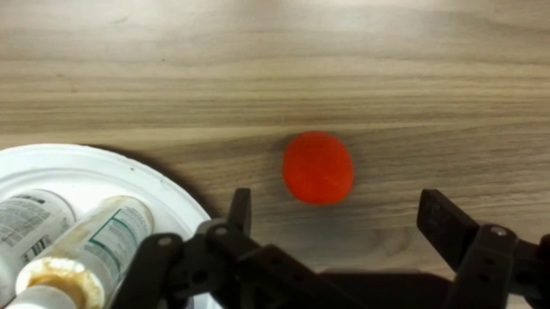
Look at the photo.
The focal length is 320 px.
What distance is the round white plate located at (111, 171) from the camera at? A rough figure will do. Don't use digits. Nineteen centimetres.
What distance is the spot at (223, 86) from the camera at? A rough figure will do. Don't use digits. Twenty centimetres.
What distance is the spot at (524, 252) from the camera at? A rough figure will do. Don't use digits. Eleven centimetres.
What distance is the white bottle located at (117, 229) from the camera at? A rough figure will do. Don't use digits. Eighteen centimetres.
